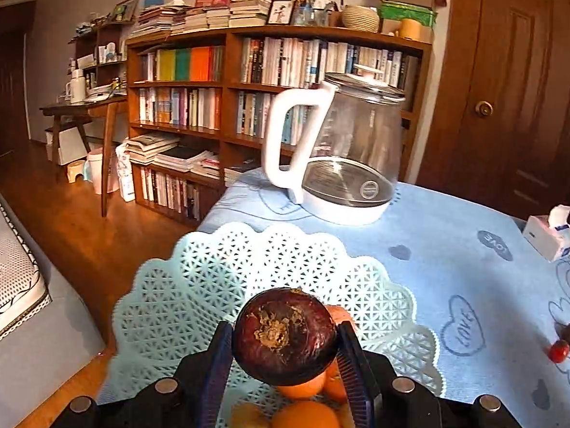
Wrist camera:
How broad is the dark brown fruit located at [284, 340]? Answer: 4.1 centimeters
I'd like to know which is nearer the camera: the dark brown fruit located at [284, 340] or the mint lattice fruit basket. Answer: the dark brown fruit
